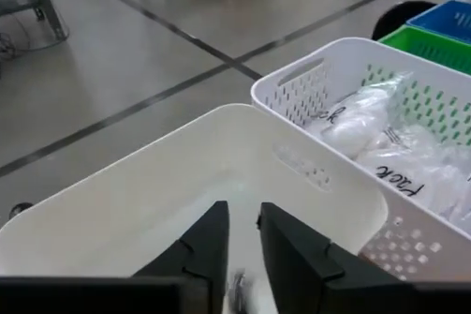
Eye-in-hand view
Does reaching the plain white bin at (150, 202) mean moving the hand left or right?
left
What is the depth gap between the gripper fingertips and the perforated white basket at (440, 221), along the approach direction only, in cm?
4.1
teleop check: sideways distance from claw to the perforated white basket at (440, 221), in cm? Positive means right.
+10.6
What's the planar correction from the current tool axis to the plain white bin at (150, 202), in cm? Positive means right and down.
(-6.3, +5.2)
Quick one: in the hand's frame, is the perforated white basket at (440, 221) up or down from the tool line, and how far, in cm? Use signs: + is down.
+2.4
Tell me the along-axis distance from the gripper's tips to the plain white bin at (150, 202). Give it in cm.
11.8
